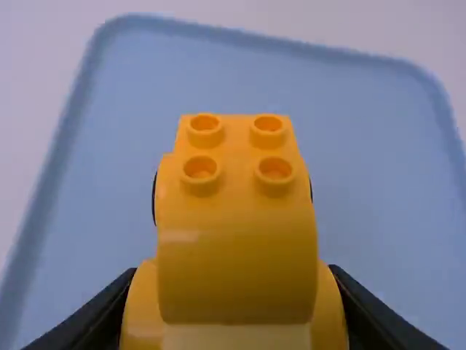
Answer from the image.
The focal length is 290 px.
<question>Estimate the sideways and vertical offset of the yellow toy taxi at pixel [237, 270] from the gripper's line of sight.
1) right 0.0 inches, down 1.1 inches
2) right 0.0 inches, up 1.1 inches</question>
<answer>2</answer>
<question>i need the depth for the yellow toy taxi at pixel [237, 270]
1) 4.9 inches
2) 0.6 inches
3) 2.4 inches
4) 1.2 inches</question>
<answer>3</answer>
